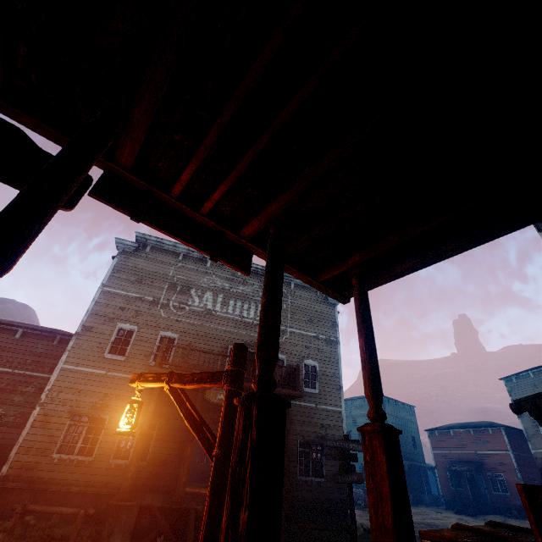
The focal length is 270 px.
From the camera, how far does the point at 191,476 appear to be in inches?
723

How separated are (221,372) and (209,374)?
0.16 m

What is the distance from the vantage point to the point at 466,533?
272 centimetres

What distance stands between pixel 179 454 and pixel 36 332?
10.3m

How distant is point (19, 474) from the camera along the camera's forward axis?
9688 millimetres

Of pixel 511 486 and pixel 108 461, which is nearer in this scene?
pixel 108 461

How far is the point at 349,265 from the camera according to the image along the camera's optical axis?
3943mm

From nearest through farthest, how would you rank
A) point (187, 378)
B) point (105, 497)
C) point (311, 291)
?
1. point (187, 378)
2. point (105, 497)
3. point (311, 291)

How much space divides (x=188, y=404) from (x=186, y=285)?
13090 mm

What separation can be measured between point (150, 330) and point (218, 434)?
12.4m

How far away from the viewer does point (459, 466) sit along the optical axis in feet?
87.2

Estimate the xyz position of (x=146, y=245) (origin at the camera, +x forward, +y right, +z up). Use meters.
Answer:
(16.31, -7.52, 1.55)

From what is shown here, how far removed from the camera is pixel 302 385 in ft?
48.7

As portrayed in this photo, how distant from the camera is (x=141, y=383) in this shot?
355 cm

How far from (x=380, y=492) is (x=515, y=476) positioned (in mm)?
34218

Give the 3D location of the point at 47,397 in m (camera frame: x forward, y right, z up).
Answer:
(11.07, -9.12, -5.17)

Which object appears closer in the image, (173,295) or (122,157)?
(122,157)

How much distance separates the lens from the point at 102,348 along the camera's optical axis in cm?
1266

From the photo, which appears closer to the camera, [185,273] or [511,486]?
[185,273]

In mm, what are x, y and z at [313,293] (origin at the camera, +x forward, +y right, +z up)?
(18578, 2932, -1539)

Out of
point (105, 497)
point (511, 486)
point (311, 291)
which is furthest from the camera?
point (511, 486)

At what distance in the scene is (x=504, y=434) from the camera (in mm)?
25922

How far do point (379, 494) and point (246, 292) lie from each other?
1449cm
